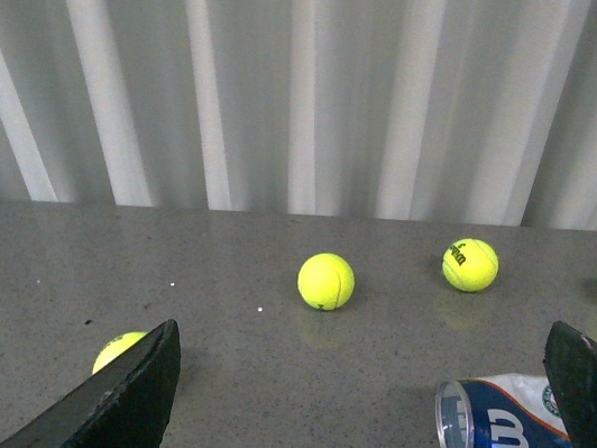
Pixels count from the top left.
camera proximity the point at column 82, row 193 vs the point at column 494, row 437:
the point at column 494, row 437
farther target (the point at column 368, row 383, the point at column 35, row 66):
the point at column 35, row 66
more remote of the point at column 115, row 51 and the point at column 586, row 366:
the point at column 115, row 51
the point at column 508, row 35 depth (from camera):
0.608 meters
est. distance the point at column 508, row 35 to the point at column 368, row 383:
0.500 meters
